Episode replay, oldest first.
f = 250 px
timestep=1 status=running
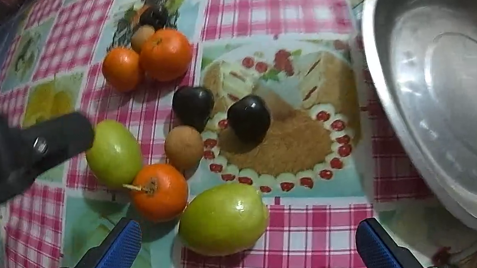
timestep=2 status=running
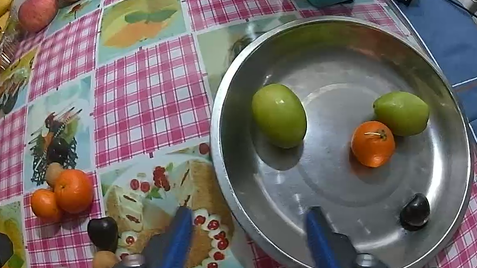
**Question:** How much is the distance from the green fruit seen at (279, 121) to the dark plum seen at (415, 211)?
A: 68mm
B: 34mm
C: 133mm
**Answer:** C: 133mm

